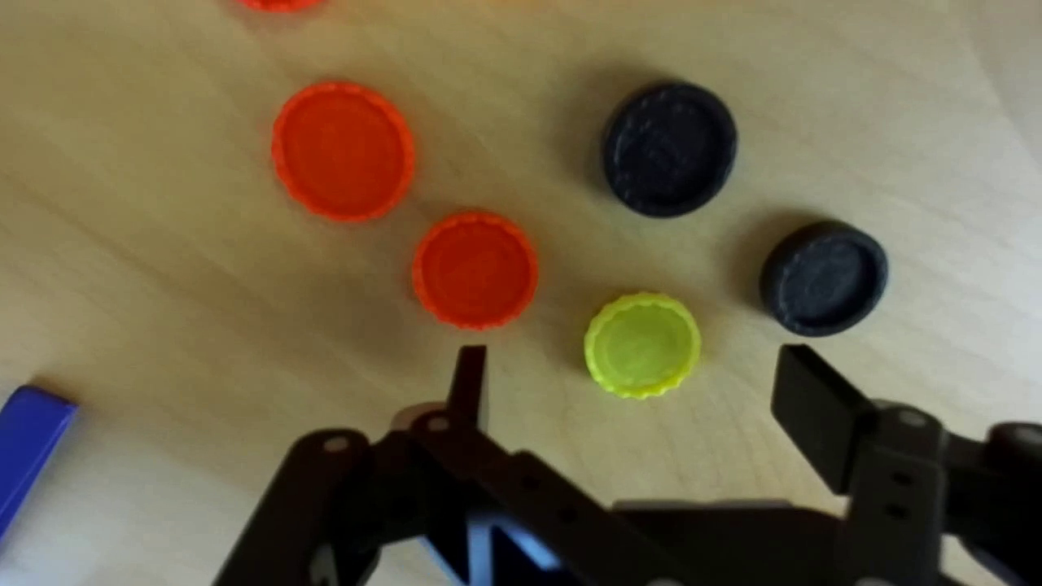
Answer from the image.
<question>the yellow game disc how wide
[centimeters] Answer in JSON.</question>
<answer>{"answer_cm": 3.1}</answer>
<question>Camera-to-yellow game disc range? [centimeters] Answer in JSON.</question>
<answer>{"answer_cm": 16.4}</answer>
